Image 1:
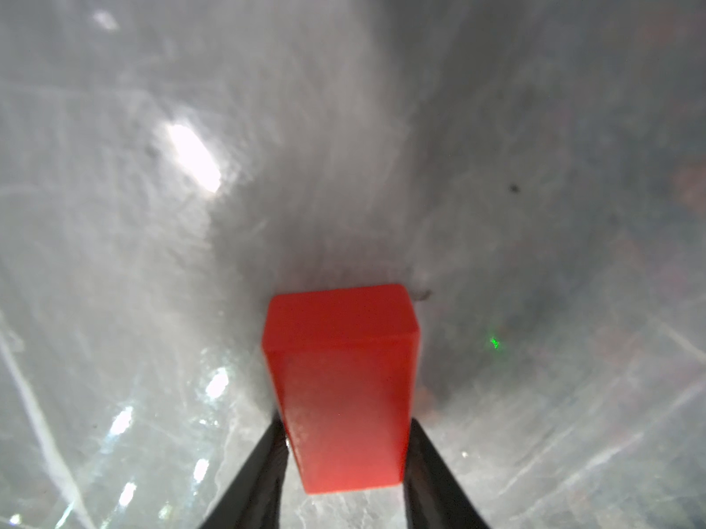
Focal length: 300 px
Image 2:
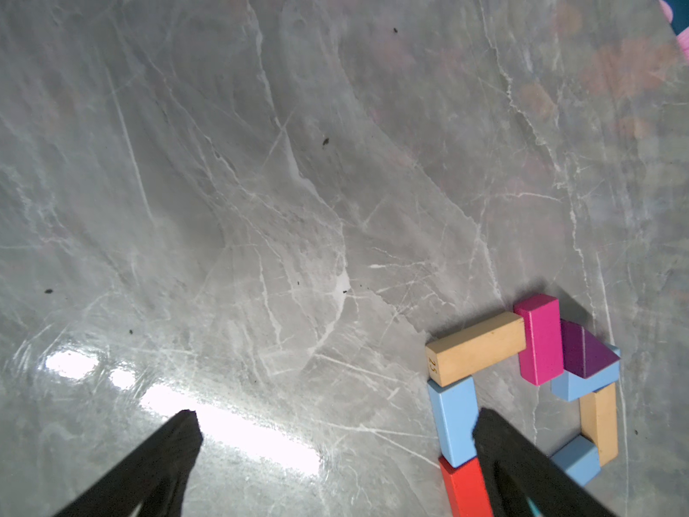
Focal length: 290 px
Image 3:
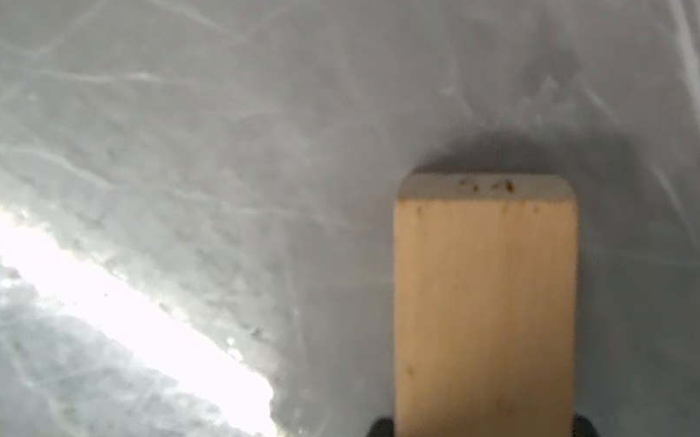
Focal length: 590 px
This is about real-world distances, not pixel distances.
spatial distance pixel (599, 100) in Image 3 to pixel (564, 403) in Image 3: 42 mm
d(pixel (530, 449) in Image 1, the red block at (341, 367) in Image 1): 97 mm
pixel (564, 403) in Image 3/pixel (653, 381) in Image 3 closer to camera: pixel (564, 403) in Image 3
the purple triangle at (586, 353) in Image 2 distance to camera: 216 mm
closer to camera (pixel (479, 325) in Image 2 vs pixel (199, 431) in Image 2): pixel (199, 431) in Image 2
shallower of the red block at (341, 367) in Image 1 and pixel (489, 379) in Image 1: the red block at (341, 367) in Image 1
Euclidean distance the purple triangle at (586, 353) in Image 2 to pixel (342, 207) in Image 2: 210 mm
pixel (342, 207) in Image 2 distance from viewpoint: 175 mm
